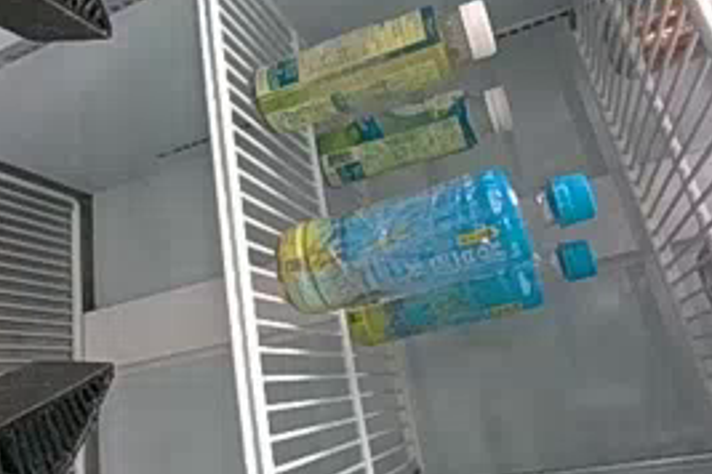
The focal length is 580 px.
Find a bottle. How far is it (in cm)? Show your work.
Location: (361, 73)
Opposite edges: (260, 106), (490, 30)
Size in pixels = √((490 − 260)² + (106 − 30)²) = 242 px
True size ≈ 17.4 cm
Distance from the camera = focal length × true size / size in pixels = 580 × 17.4 / 242 = 41.7 cm
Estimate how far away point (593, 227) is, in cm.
60.3
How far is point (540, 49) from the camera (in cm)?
67.0
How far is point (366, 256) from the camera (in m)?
0.379
